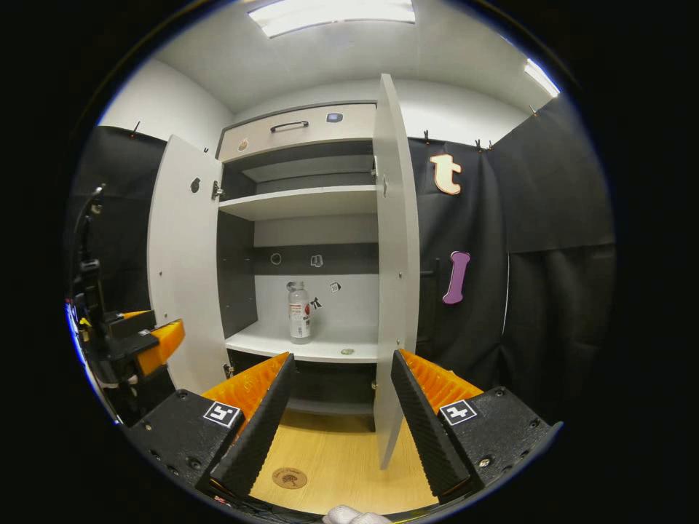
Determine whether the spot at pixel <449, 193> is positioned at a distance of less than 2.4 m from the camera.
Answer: yes
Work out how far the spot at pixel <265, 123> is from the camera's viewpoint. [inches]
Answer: 20.0 in
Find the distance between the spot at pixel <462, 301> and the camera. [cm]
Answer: 98.7 cm
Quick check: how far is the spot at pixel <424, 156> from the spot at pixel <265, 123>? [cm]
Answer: 81.0 cm
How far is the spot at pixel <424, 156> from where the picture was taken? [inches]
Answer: 38.2 in
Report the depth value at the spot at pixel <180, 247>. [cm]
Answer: 41.8 cm
